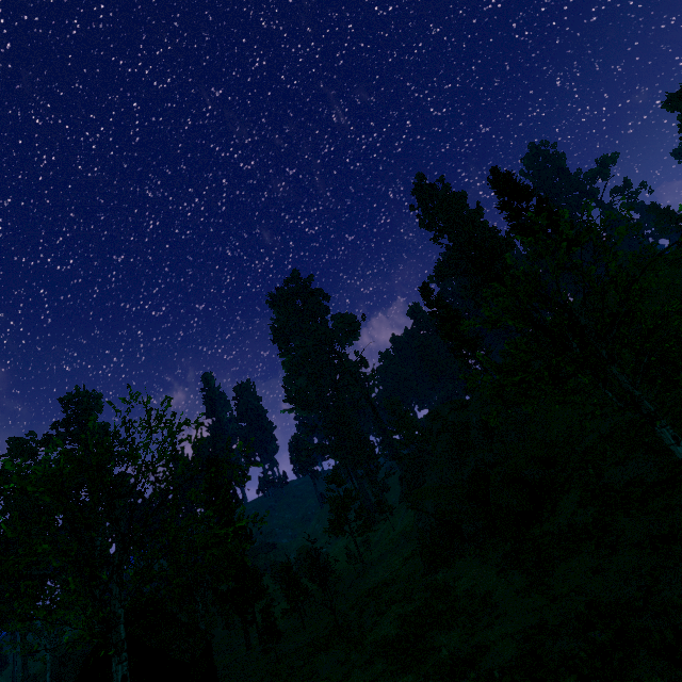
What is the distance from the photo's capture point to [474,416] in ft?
117

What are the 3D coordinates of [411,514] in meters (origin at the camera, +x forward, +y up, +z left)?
(49.56, -25.17, -10.30)

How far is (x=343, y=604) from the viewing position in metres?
35.2

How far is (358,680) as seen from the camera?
50.5 ft

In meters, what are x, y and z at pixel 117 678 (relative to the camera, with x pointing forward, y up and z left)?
(13.99, -13.84, 9.16)

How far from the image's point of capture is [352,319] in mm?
76625

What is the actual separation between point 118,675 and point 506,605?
53.4 feet

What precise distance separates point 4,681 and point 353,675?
116497 millimetres

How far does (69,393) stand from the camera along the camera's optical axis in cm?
7869

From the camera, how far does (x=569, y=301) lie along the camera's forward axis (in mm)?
9820

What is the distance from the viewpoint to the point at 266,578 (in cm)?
7306

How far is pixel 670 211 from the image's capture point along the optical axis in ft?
224

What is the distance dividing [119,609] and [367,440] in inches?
2257

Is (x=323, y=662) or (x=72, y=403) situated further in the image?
(x=72, y=403)

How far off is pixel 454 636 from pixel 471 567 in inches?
307

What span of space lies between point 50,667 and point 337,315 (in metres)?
75.3

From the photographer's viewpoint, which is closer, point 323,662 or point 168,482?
point 168,482

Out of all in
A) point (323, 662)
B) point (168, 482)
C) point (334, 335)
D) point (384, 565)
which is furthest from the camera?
point (334, 335)

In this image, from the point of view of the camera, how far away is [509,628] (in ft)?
40.8

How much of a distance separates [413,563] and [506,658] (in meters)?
21.5

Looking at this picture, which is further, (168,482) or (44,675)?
(44,675)

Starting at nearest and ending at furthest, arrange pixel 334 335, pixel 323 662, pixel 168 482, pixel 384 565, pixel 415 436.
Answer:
pixel 168 482
pixel 323 662
pixel 384 565
pixel 415 436
pixel 334 335

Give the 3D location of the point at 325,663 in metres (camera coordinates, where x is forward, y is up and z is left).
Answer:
(21.92, -20.72, 0.99)
